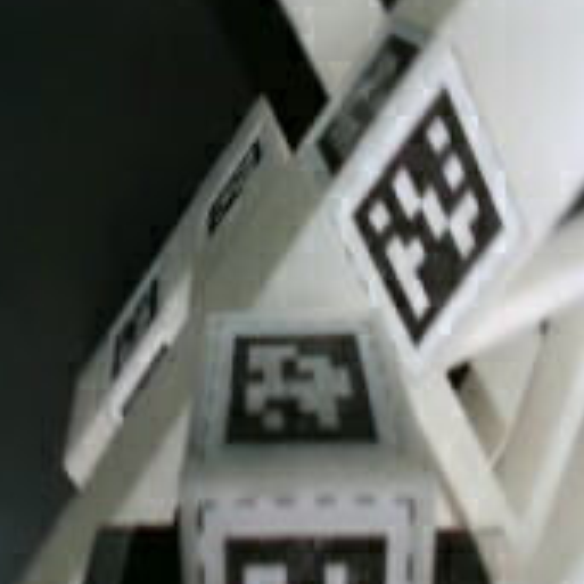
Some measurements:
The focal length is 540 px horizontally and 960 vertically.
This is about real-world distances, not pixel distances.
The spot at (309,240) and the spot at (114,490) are 0.055 m apart.
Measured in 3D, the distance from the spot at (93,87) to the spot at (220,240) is 0.062 m.
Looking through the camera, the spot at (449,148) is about 0.117 m away.
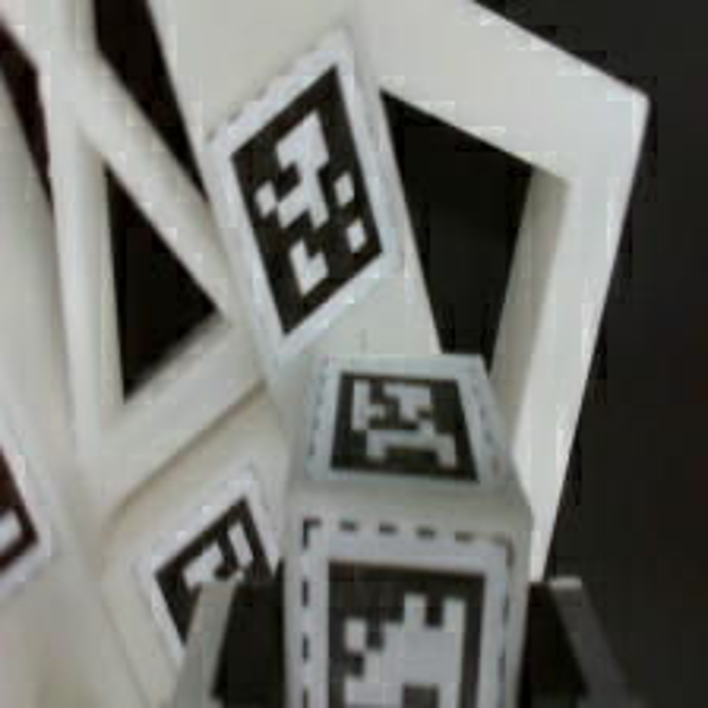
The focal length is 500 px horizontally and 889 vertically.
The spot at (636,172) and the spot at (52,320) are 0.190 m apart.
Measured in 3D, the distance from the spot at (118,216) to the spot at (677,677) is 0.261 m.
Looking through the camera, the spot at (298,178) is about 0.086 m away.
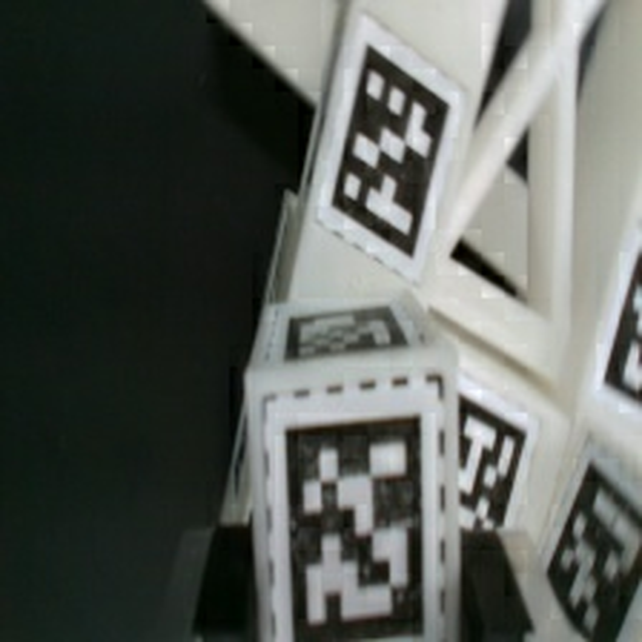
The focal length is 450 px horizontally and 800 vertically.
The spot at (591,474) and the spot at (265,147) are 0.134 m apart.
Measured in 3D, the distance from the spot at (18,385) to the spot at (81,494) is 0.037 m.
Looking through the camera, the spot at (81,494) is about 0.201 m away.
